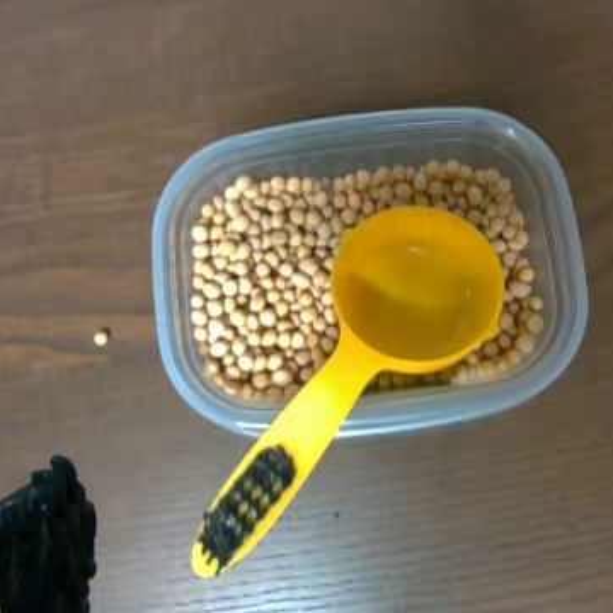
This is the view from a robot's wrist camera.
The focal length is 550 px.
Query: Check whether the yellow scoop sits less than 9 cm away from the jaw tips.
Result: no
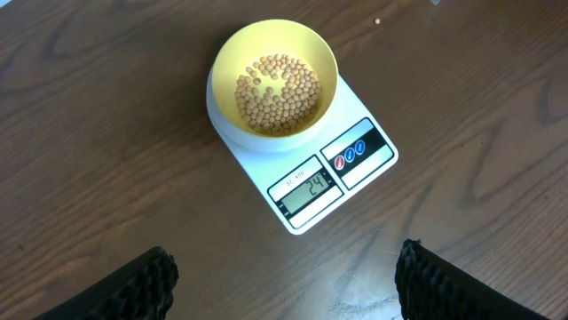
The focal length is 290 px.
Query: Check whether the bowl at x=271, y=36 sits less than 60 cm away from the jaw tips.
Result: yes
